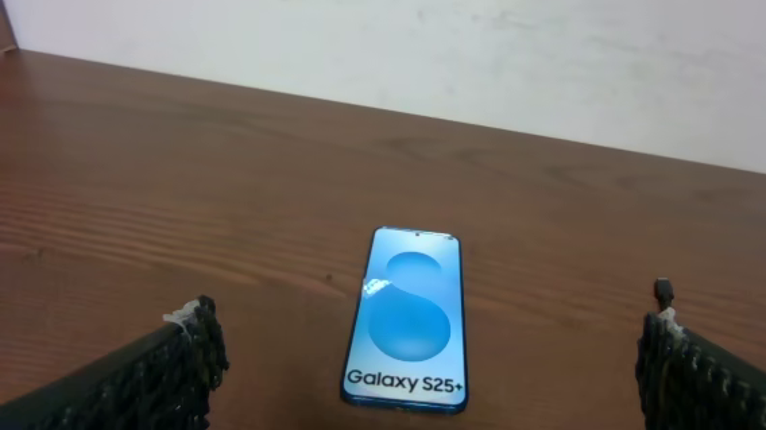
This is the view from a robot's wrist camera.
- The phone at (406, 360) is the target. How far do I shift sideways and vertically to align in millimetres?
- The move is 17 mm left and 142 mm down.
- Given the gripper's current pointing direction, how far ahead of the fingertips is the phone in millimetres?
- Around 124 mm forward.
